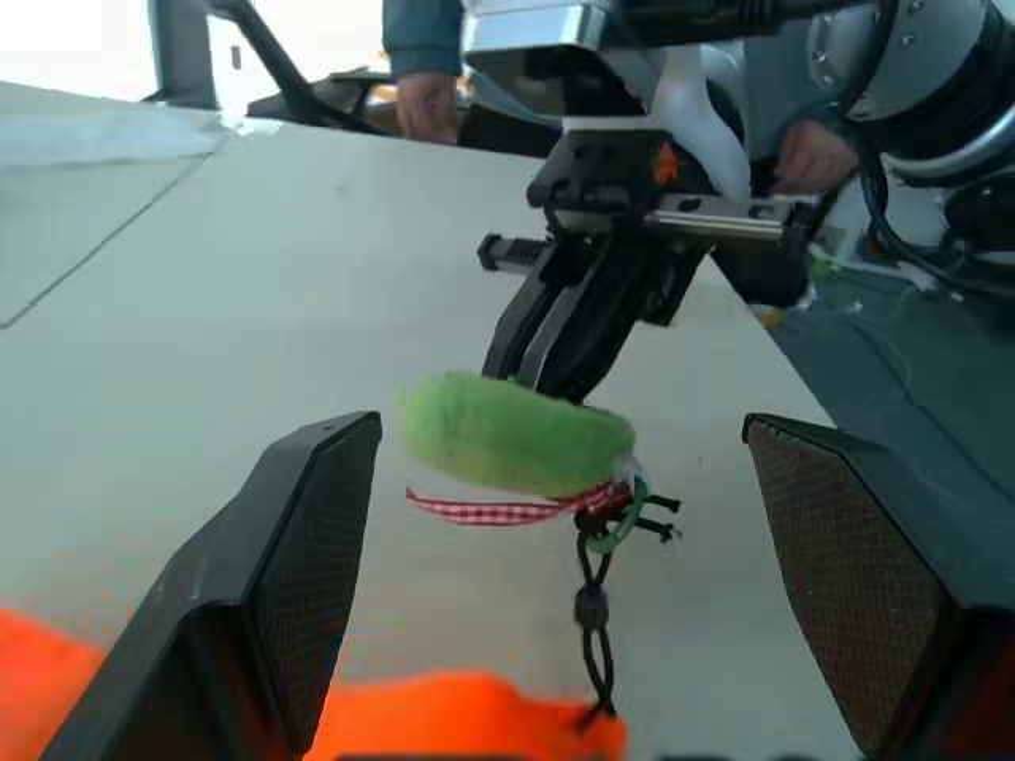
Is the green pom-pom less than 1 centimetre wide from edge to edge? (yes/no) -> No
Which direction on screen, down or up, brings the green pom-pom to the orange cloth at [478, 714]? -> Down
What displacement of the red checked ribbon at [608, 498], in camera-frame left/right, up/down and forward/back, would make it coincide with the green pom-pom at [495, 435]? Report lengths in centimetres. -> Left by 2.8 centimetres; up by 1.7 centimetres; back by 1.5 centimetres
